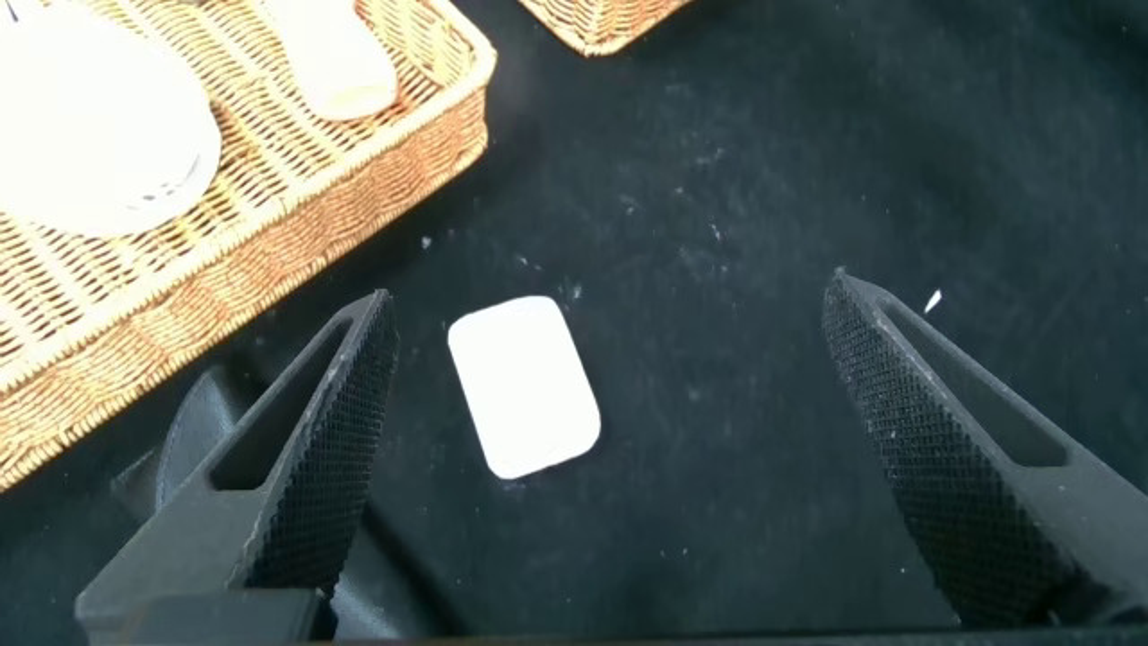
**Question:** Find the distance between the white soap at (528, 392) and the camera.
A: 451 mm
B: 286 mm
**Answer:** B: 286 mm

**Question:** width check, the white soap at (528, 392) vs 30 mm: is it wider
A: Yes
B: No
**Answer:** A: Yes

**Question:** What is the longest dimension of the white soap at (528, 392)?
A: 84 mm
B: 149 mm
**Answer:** A: 84 mm

